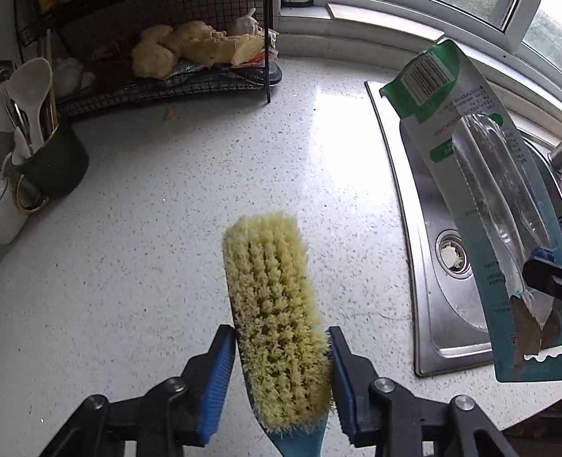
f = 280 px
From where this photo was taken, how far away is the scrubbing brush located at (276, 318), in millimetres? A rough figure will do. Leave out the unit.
98
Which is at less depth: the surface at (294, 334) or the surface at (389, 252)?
surface at (294, 334)
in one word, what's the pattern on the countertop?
speckled
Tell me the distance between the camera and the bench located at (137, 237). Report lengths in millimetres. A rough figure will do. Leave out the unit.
262
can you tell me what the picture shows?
a gripper is holding a brush with pale yellow bristles over a kitchen counter, with a torn package above a metal sink on the right and a utensil pot and wire rack on the left.
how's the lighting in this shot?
daylight, with some glare
